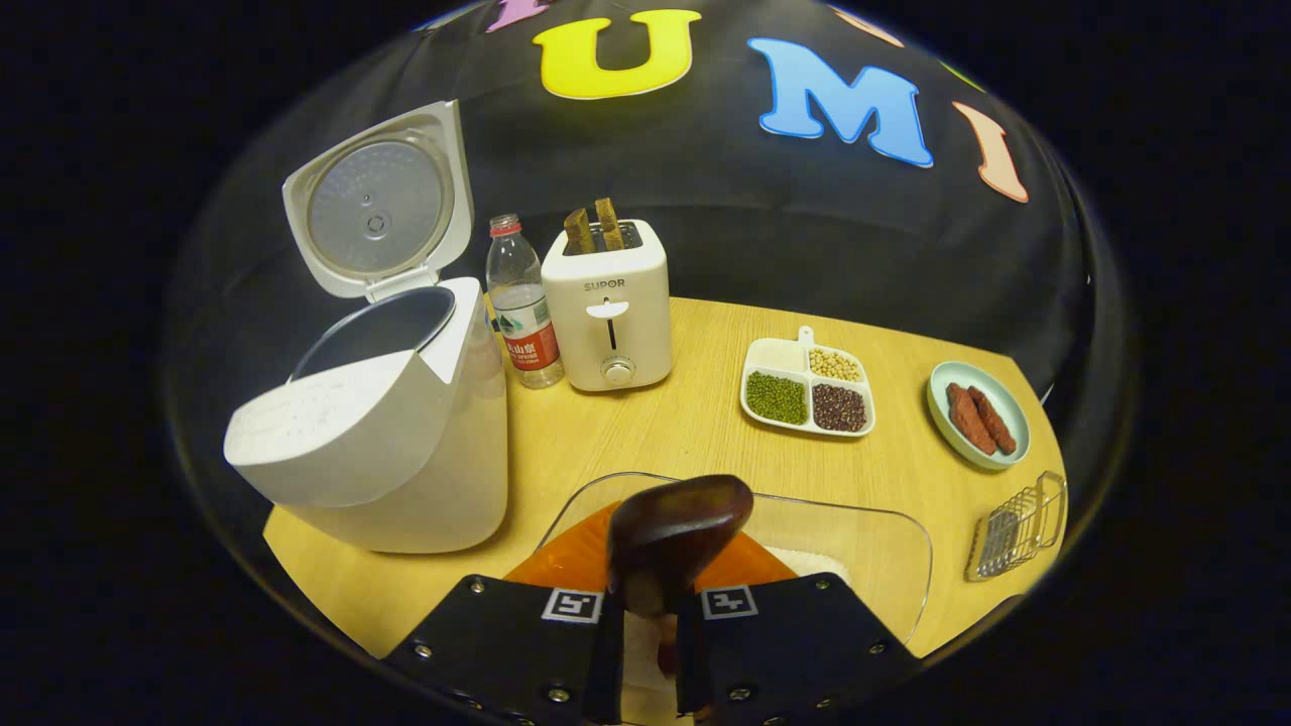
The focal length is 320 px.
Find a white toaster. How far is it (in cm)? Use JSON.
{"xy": [607, 283], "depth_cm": 26.9}
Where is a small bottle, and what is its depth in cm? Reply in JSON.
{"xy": [512, 270], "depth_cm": 28.1}
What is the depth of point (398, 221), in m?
0.23
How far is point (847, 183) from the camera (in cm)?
38.6
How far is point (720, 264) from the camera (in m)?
0.55
